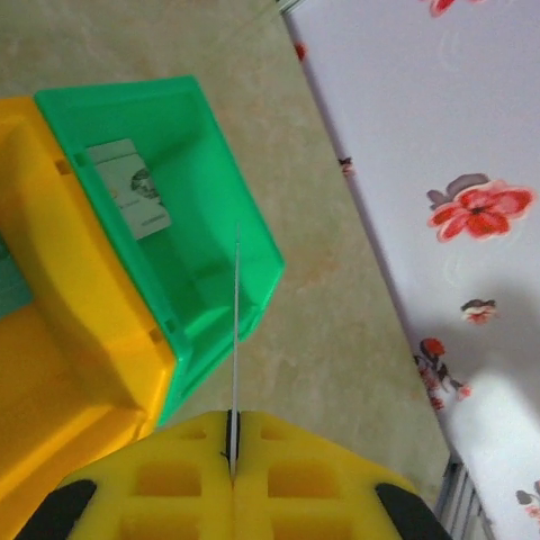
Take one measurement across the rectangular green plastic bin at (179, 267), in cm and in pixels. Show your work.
Actual size ≈ 18.1 cm
Edges: (122, 84), (227, 356)
Size in pixels = sqrt((227 - 122)^2 + (356 - 84)^2) = 292 px
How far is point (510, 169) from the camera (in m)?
0.525
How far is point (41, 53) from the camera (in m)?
0.296
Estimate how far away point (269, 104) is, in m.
0.505
